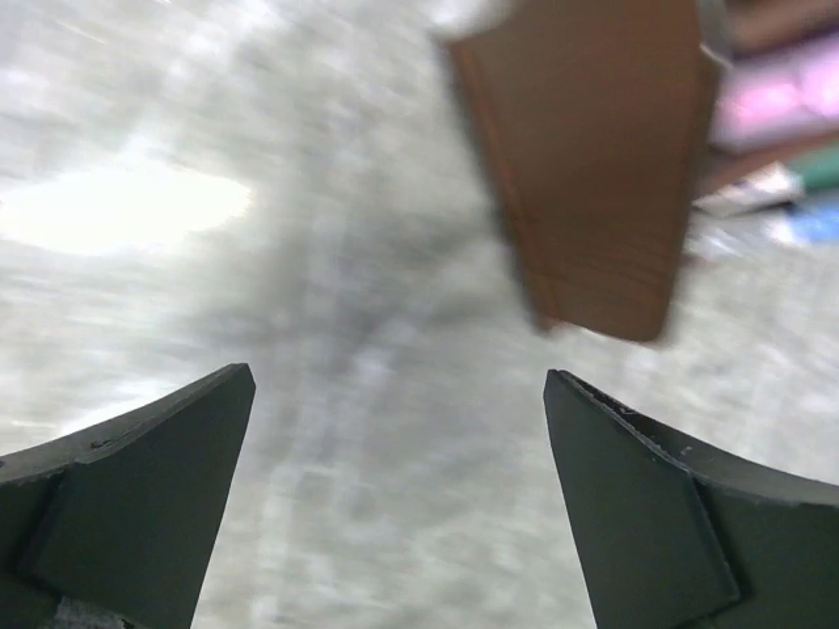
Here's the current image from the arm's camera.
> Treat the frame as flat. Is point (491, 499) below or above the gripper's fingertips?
Below
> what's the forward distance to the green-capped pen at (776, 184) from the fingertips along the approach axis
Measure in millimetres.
74 mm
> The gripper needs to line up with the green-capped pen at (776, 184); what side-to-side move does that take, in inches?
Right 5.3 in
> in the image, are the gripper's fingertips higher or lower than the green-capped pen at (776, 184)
Lower
